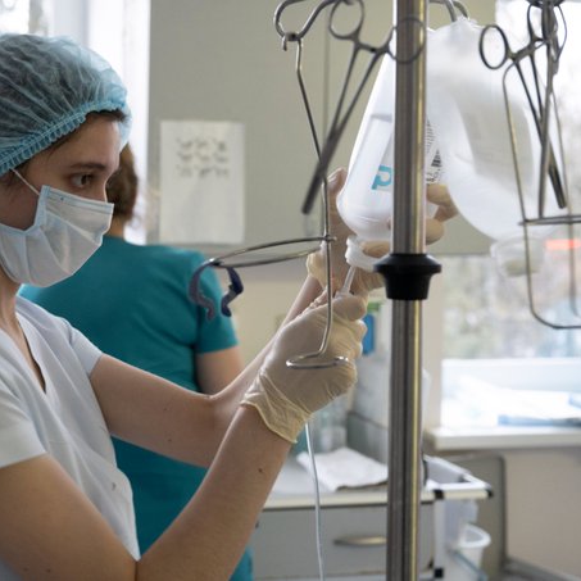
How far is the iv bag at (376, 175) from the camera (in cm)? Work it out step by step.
Edges: (388, 55), (367, 269)
Actual size: about 19.5 cm
Apparent size = sqrt((388 - 367)^2 + (269 - 55)^2) = 215 px
Focal length: about 1010 px
Depth = focal length * actual size / apparent size = 1010 * 19.5 / 215 = 91.6 cm
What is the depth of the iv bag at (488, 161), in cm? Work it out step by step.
Edges: (451, 22), (516, 269)
Actual size: about 19.5 cm
Apparent size = sqrt((516 - 451)^2 + (269 - 22)^2) = 255 px
Depth = focal length * actual size / apparent size = 1010 * 19.5 / 255 = 77.2 cm
